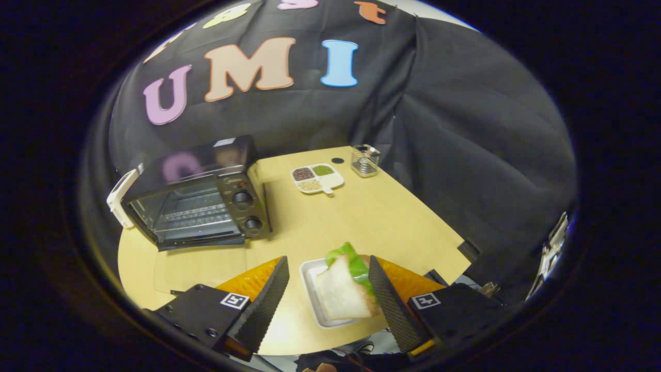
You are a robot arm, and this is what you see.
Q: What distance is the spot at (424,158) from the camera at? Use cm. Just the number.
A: 79.5
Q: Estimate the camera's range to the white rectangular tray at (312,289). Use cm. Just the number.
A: 24.5
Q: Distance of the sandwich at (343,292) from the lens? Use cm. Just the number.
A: 16.6
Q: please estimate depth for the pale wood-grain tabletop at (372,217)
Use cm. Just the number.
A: 42.5
